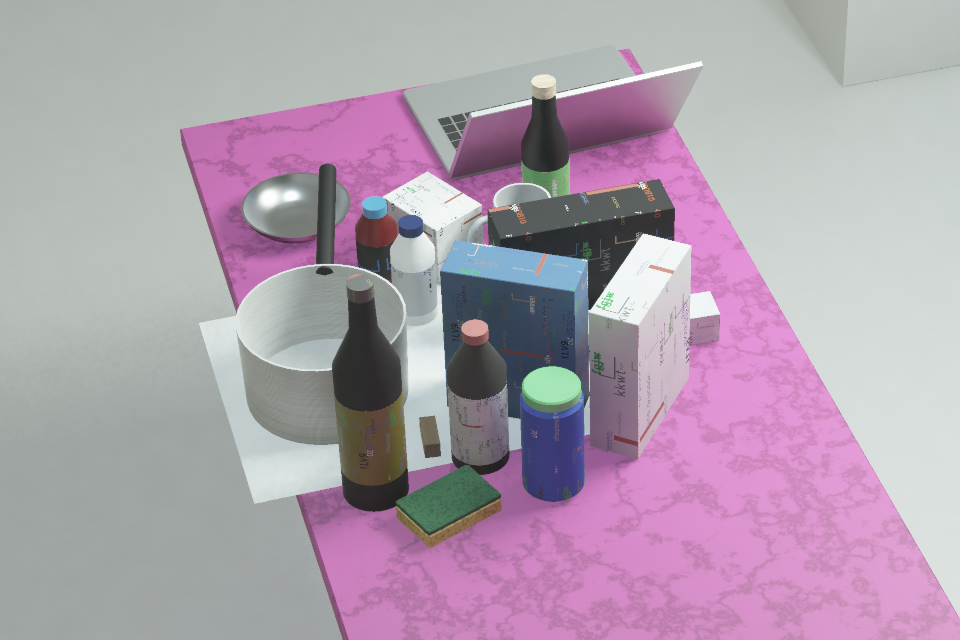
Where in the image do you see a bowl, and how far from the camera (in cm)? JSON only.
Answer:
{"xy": [289, 207], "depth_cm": 353.9}

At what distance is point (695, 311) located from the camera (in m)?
3.281

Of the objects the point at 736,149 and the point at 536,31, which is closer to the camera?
the point at 736,149

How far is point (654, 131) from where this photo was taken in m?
3.638

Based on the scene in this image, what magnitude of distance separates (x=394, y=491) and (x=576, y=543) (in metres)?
0.216

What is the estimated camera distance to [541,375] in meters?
3.032

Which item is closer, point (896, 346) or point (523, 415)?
point (523, 415)

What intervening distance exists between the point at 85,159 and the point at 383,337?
2.024 m

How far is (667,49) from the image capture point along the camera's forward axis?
5097 mm

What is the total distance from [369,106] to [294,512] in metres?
0.732

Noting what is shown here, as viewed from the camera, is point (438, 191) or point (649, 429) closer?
point (649, 429)

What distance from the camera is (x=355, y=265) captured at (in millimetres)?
3445

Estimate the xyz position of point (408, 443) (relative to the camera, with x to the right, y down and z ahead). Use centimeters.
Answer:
(-8.3, 14.4, 317.6)

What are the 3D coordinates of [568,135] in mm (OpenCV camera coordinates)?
(116, -241, 3554)

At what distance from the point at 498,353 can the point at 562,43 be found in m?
2.132

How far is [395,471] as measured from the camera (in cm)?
306.2

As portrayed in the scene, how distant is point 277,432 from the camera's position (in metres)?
3.190

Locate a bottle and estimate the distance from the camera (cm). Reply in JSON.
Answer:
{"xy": [415, 271], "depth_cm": 329.2}

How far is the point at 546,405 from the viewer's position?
299.7 centimetres
